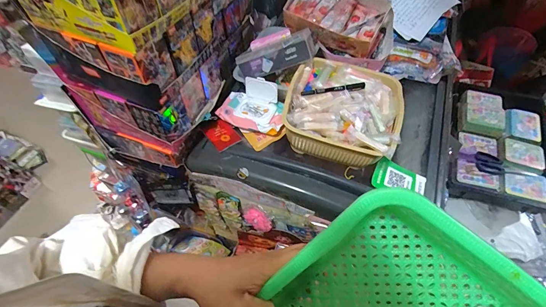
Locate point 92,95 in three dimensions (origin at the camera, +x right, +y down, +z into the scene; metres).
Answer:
(-0.348, -0.111, 0.581)

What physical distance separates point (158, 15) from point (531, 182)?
1028 mm

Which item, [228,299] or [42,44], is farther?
[42,44]

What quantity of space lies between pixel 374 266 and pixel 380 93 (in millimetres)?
439

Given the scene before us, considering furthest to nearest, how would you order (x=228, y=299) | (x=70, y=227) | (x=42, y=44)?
(x=42, y=44), (x=70, y=227), (x=228, y=299)

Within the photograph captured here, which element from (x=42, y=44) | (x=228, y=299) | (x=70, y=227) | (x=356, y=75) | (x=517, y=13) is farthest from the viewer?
(x=517, y=13)

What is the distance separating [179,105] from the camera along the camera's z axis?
1.968 feet

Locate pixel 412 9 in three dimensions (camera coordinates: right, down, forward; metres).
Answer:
(0.382, -0.395, 0.829)

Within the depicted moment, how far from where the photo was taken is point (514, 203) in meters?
0.858

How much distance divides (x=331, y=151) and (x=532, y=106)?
83.9 centimetres

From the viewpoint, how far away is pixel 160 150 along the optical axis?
0.645m

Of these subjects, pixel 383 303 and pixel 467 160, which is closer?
pixel 383 303

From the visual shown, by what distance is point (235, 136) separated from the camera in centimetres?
71.7

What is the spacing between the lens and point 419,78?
82.7 centimetres

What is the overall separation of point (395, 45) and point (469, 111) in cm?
35.9

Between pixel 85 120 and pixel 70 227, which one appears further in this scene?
pixel 85 120

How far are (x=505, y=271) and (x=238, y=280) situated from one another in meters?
0.212

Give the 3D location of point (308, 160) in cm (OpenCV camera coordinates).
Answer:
(7.9, 1.6, 67.1)

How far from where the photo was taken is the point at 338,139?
59.1 centimetres

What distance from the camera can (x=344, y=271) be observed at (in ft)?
1.083

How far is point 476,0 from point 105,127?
140.6 cm

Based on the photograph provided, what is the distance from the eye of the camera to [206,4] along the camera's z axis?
1.860ft

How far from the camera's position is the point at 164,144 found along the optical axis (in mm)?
619
